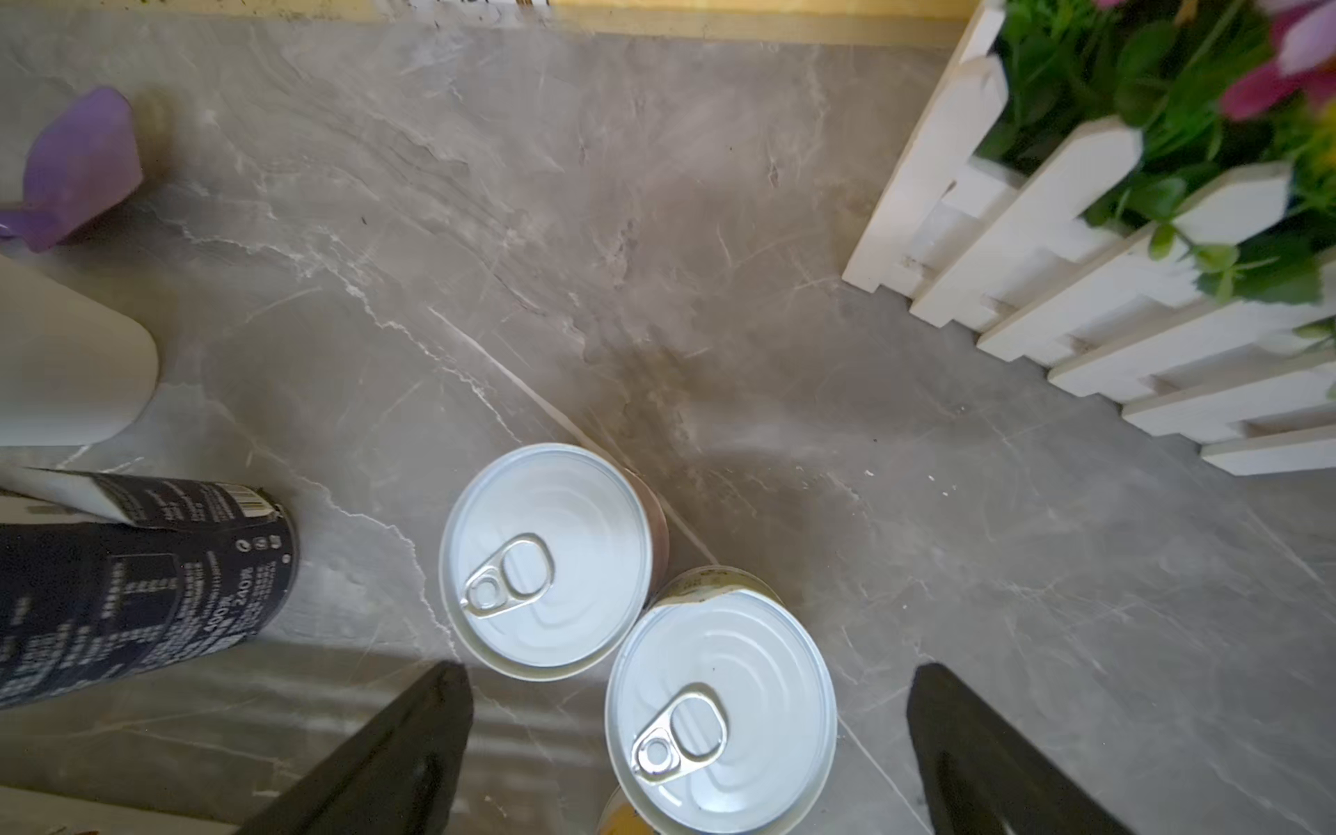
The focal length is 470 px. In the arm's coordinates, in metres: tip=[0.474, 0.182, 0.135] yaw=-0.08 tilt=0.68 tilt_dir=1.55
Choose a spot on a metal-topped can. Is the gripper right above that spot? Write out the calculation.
Metal-topped can: at (721, 691)
Where the gripper would land: (693, 623)
Gap right in the image: about 0.010 m
Gap up in the image: about -0.020 m
Image right, in the arm's axes = (cos(yaw), sin(yaw)) = (cos(-0.08), sin(-0.08)) = (0.997, -0.080)
Image up, in the arm's axes = (-sin(yaw), cos(yaw)) = (0.080, 0.997)
Move = gap right * image right + gap up * image up = 0.010 * (0.997, -0.080) + (-0.020) * (0.080, 0.997) = (0.008, -0.021) m
New position = tip + move = (0.474, 0.182) + (0.008, -0.021) = (0.482, 0.161) m
Length of the move = sqrt(0.008^2 + (-0.021)^2) = 0.022 m
Lined up (within 0.02 m)? 0.022 >= 0.02, so no
